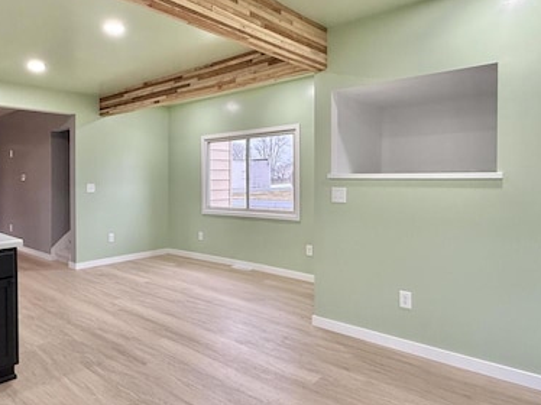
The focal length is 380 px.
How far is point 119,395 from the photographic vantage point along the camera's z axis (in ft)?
7.27

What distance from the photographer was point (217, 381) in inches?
97.5

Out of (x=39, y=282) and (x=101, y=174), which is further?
(x=101, y=174)

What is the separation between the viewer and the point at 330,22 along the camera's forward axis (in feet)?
10.4

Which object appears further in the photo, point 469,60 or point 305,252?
point 305,252

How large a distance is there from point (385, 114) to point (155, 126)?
3919 millimetres

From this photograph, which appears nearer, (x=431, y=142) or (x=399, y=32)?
(x=399, y=32)

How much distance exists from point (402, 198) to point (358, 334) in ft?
3.89

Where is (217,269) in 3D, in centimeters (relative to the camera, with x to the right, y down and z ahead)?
(-83, 98, 553)

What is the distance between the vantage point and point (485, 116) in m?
3.47

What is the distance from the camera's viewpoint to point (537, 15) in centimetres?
258

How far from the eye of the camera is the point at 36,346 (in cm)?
277

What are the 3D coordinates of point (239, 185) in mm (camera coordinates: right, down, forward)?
(-538, -268, 5867)

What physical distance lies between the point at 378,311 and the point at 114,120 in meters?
4.60

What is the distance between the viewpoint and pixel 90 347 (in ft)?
9.23

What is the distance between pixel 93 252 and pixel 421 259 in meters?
4.51

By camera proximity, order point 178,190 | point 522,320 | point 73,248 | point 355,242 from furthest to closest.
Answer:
point 178,190 → point 73,248 → point 355,242 → point 522,320

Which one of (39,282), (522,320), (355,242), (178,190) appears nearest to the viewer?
(522,320)

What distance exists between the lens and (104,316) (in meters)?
3.50

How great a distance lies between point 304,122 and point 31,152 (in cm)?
491

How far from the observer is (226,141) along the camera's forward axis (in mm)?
5903

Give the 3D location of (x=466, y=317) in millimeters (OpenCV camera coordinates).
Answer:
(1303, 784, 2892)

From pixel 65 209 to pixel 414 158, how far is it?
5455 mm
